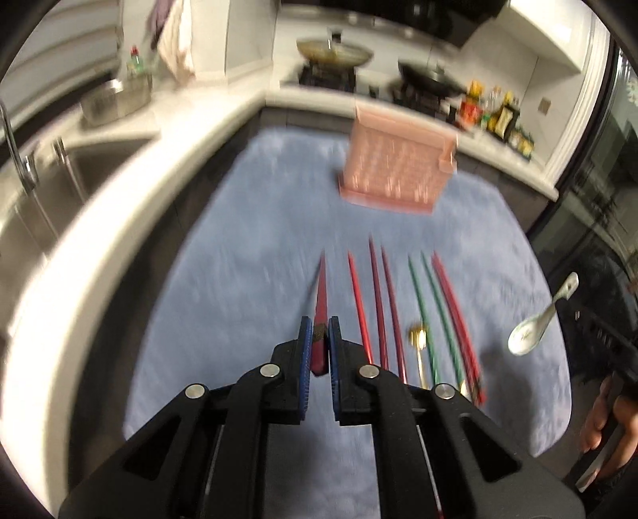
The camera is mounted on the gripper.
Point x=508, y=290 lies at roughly 33.8 cm from the camera.
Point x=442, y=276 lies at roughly 33.2 cm from the camera.
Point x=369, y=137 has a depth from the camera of 31.7 cm.
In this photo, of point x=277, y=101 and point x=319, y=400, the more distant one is point x=277, y=101.
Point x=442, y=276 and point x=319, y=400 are 24.4 cm apart.
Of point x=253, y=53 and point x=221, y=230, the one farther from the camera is point x=253, y=53.
